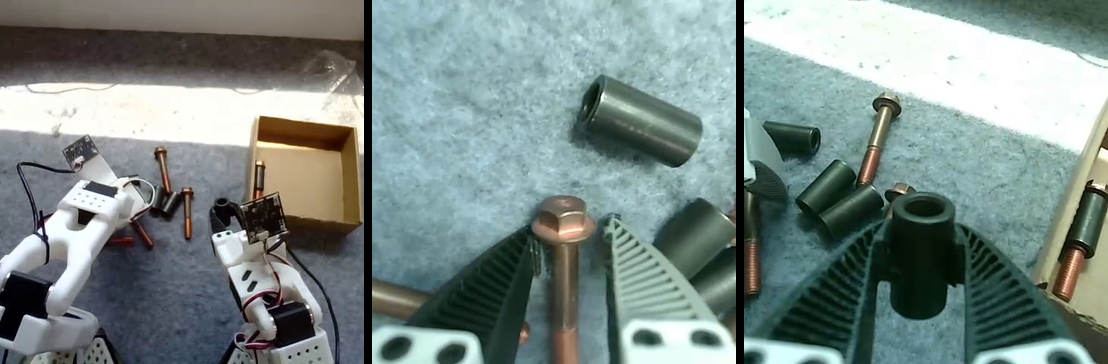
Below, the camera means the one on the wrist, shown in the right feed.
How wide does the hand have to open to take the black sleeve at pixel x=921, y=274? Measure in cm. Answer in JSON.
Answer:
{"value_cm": 2.0}
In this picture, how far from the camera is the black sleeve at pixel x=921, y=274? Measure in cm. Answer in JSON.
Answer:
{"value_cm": 11.6}
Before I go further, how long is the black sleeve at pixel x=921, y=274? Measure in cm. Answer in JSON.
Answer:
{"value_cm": 3.9}
